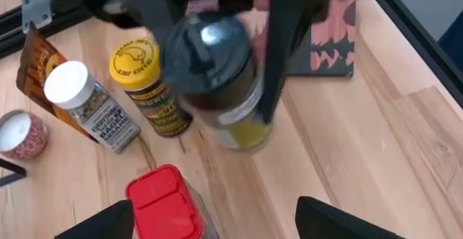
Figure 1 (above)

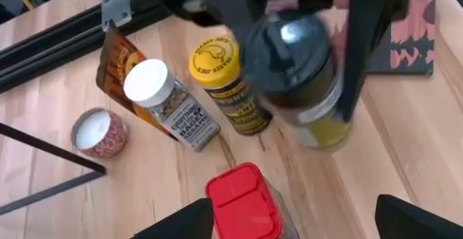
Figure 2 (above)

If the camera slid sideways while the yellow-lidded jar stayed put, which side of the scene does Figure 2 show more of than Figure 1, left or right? left
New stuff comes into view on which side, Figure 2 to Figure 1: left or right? right
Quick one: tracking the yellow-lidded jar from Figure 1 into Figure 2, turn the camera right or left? right
